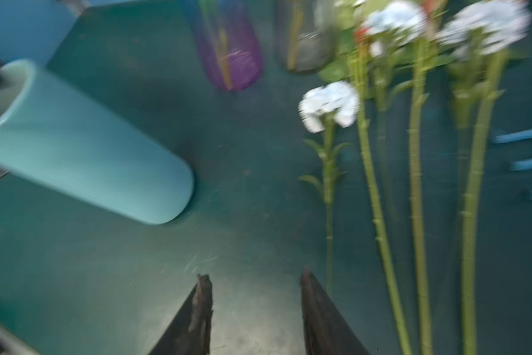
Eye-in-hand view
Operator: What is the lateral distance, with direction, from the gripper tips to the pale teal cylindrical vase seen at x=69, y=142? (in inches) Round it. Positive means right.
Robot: -6
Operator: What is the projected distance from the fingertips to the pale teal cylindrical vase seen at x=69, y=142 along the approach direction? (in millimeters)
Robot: 103
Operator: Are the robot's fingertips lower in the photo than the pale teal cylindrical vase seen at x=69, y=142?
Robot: yes
